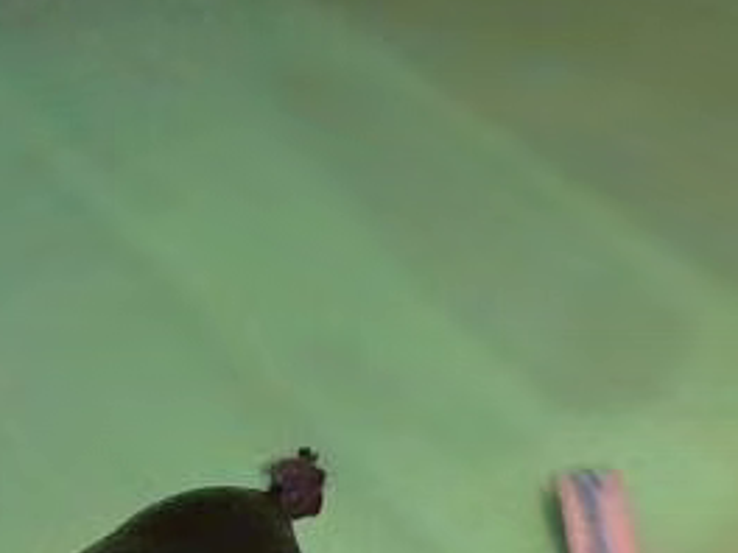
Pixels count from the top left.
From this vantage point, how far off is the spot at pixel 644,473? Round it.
~28 cm

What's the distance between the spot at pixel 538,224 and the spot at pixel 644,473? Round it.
~10 cm

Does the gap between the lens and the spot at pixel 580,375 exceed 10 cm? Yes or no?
yes

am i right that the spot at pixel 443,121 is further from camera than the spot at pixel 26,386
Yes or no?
yes

